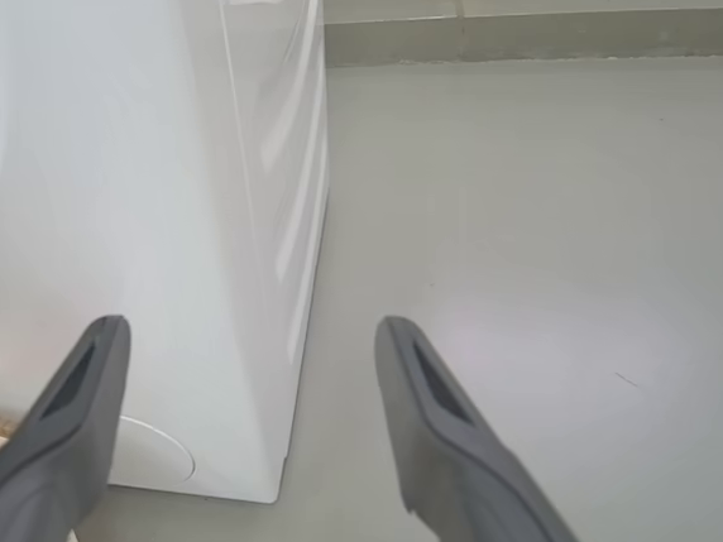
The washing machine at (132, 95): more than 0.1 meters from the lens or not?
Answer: yes
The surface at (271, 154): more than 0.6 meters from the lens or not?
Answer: no
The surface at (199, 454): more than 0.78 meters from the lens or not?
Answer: no
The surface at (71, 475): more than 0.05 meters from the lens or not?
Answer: yes
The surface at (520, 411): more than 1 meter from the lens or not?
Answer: no
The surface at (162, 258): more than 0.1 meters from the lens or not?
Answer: yes
